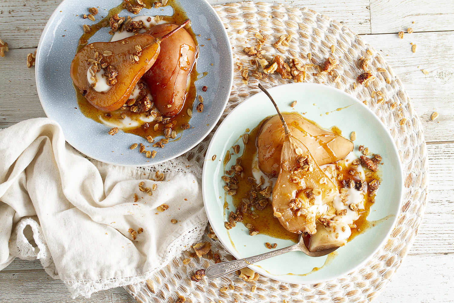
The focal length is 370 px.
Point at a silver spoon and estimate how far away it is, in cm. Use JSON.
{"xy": [251, 260], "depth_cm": 38.4}
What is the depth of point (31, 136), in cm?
38.4
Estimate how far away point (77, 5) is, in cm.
39.0
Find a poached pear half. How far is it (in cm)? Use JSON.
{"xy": [306, 135], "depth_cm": 37.4}
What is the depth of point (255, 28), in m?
0.422
